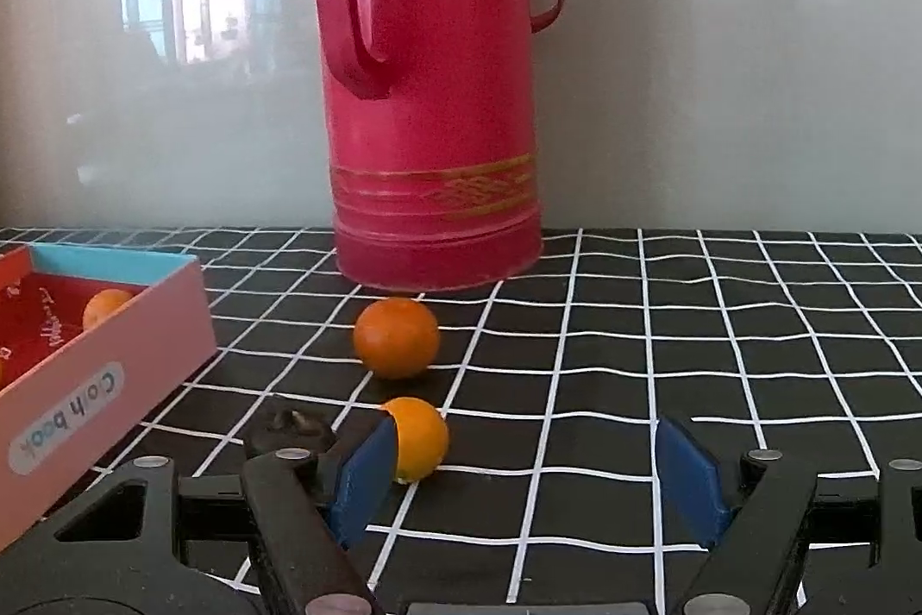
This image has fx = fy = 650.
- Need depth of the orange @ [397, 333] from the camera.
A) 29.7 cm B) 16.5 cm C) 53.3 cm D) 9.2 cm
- A) 29.7 cm
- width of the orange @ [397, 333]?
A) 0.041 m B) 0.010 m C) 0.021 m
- A) 0.041 m
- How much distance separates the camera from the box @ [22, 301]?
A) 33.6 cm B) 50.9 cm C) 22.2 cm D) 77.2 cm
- A) 33.6 cm
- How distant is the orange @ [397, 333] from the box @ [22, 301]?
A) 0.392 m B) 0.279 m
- B) 0.279 m
